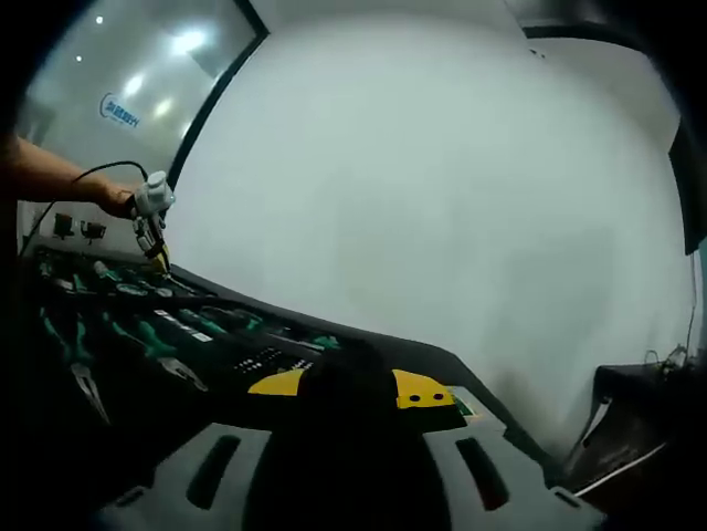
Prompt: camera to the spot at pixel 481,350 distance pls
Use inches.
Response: 21.5 inches

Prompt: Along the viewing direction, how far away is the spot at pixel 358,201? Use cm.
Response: 64.9 centimetres

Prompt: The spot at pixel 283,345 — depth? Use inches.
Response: 10.4 inches

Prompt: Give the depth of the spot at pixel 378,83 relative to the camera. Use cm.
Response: 67.2 centimetres

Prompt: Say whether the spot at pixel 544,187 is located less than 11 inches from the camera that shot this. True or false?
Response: false

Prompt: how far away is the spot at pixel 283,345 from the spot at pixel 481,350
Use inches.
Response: 21.4 inches

